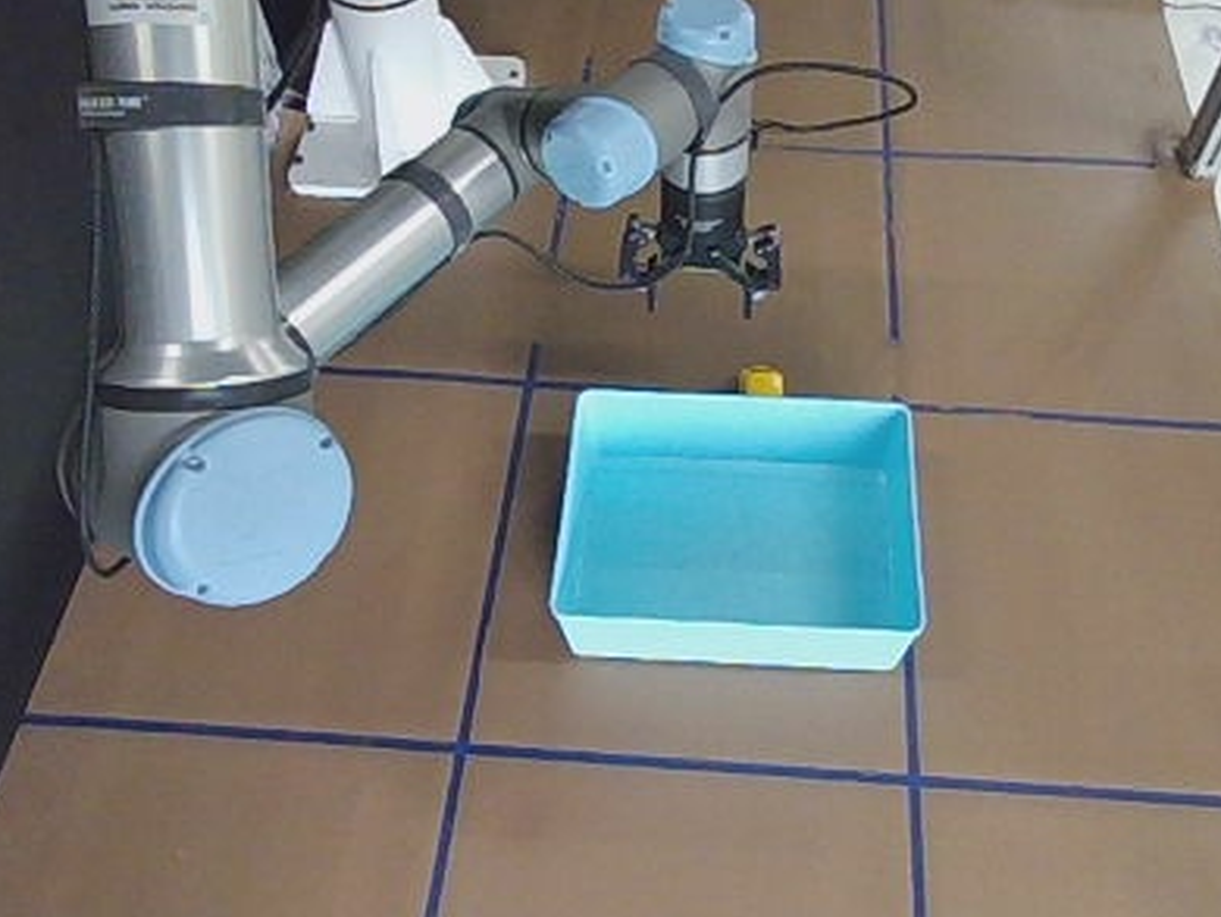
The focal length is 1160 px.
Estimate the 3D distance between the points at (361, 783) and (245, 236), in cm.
56.0
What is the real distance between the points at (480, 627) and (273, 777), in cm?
21.9
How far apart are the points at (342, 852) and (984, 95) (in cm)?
119.1
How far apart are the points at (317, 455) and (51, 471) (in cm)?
75.5
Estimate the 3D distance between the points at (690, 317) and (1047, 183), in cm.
50.0
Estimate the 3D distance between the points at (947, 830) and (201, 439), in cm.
69.2
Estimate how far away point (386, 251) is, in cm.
84.3
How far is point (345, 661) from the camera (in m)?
1.071
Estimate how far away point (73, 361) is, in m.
1.264
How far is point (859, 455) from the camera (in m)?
1.185
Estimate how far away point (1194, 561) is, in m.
1.130
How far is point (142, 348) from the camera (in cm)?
62.8
